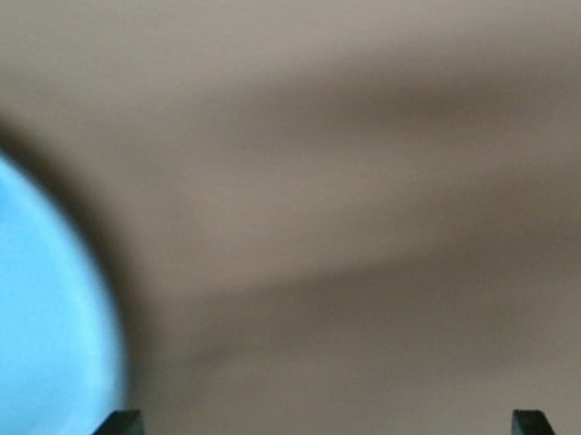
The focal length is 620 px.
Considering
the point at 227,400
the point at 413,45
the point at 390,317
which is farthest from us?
the point at 227,400

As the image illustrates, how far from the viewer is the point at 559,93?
0.697 ft

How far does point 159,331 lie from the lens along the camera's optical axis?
262 millimetres

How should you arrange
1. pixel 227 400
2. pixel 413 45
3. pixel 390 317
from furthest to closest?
pixel 227 400 > pixel 390 317 > pixel 413 45

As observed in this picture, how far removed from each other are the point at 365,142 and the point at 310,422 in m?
0.124

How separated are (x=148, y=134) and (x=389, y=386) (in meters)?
0.139

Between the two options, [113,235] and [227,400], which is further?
[227,400]

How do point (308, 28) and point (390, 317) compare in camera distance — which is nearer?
point (308, 28)

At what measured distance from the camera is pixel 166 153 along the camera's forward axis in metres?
0.236

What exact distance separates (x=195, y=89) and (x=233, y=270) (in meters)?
0.071

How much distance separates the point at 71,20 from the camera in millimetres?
224

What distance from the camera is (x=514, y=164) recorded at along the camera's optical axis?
0.731 feet

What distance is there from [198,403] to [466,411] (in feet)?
0.371

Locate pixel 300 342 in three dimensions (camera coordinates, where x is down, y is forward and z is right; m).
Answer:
(0.051, 0.257, 0.005)

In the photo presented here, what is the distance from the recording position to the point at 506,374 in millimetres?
252

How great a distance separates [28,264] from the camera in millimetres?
247

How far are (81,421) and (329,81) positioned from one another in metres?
0.164

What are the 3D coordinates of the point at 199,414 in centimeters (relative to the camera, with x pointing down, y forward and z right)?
(8.3, 27.4, -3.7)

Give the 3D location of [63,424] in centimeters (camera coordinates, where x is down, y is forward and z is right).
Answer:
(8.2, 26.4, -8.9)

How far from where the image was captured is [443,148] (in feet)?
0.734

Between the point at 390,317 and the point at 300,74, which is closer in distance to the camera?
the point at 300,74

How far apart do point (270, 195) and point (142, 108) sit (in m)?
0.056

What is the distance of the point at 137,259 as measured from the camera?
252mm
